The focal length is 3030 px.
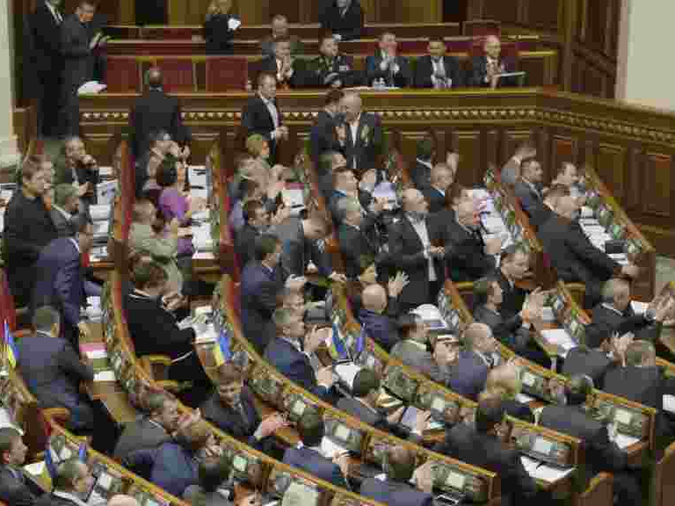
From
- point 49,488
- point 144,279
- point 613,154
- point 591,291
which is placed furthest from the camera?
point 613,154

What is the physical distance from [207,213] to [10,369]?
706 centimetres

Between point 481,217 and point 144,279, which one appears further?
point 481,217

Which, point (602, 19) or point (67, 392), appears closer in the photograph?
point (67, 392)

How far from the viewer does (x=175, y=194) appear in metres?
20.6

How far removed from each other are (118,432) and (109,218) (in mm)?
5560

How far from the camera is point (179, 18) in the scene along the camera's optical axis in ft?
109

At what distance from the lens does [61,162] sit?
21044 mm

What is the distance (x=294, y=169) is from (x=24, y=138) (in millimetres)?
5289

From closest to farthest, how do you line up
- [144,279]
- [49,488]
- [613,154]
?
1. [49,488]
2. [144,279]
3. [613,154]

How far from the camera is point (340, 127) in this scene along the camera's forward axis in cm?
2359

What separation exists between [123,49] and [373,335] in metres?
12.5

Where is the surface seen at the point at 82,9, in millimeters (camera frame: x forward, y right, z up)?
(25949, -2188, 2090)

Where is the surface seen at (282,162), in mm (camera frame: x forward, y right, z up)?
(25780, -468, 774)

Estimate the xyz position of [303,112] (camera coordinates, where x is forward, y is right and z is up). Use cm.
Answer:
(2572, -29, 120)

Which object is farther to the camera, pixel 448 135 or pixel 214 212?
pixel 448 135

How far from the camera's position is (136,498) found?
41.6 feet

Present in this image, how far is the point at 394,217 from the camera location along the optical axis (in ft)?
70.5

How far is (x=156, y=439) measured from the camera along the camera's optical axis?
542 inches

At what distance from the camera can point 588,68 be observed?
2994 centimetres

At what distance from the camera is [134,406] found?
15.3m

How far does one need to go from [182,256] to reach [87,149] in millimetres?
6008

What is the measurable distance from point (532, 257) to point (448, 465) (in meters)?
6.65
